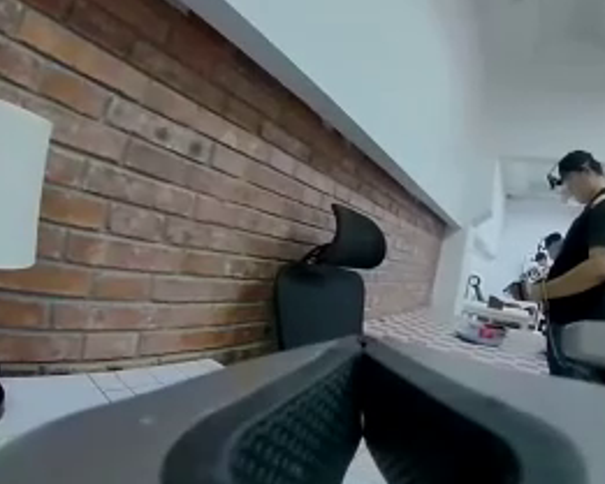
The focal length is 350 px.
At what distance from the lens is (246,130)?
80.8cm

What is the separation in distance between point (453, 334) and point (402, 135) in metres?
1.032

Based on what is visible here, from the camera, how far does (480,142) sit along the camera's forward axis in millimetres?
2669

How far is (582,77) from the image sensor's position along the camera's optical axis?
218.0 cm

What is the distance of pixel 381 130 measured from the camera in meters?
1.089

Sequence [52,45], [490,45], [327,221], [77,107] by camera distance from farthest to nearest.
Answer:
1. [490,45]
2. [327,221]
3. [77,107]
4. [52,45]

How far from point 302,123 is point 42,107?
67.5 cm

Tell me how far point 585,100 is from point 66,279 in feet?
11.148

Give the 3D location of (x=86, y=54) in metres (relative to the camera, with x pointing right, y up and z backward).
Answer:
(-0.359, 0.286, -0.476)

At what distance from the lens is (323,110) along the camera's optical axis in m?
0.912

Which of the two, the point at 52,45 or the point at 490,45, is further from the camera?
the point at 490,45

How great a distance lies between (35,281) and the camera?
50.8 cm

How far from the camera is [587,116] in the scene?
219.0 centimetres

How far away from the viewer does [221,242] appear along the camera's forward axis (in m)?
0.825

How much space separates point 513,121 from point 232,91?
274.5 cm

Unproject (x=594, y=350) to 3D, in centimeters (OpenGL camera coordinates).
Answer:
(17.1, -7.4, -17.1)

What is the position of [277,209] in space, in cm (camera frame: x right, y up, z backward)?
(-7.1, 8.8, -96.5)

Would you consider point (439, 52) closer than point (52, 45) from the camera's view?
No

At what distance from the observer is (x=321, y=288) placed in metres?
1.022

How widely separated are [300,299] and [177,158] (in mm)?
465

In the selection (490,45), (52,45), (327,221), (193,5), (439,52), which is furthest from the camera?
(490,45)

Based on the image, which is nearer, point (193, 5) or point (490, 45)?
point (193, 5)

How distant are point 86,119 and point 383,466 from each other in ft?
2.026
